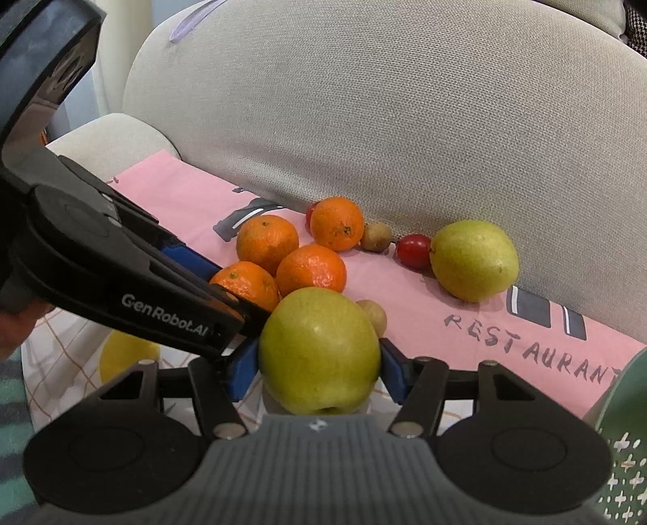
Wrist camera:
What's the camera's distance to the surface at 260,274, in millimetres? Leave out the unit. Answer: 181
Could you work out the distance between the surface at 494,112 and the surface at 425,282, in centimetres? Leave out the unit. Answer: 15.4
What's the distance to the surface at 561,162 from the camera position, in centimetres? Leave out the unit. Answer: 17.8
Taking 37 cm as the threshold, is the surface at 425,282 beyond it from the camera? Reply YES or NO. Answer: NO
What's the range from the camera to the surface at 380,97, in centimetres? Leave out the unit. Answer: 23.1
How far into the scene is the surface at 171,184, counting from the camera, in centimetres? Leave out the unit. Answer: 32.3
